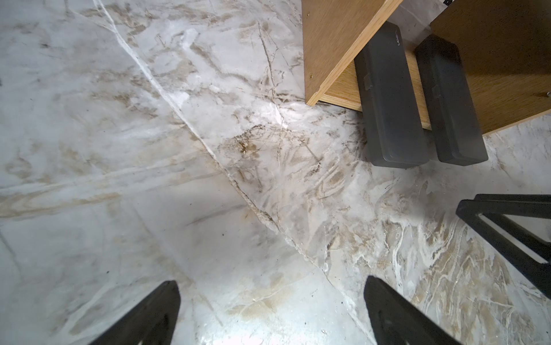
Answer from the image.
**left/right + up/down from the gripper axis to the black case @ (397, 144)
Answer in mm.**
It's 145 millimetres right and 20 millimetres up in the gripper's frame.

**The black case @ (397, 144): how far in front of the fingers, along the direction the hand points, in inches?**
Close to 6.1 inches.

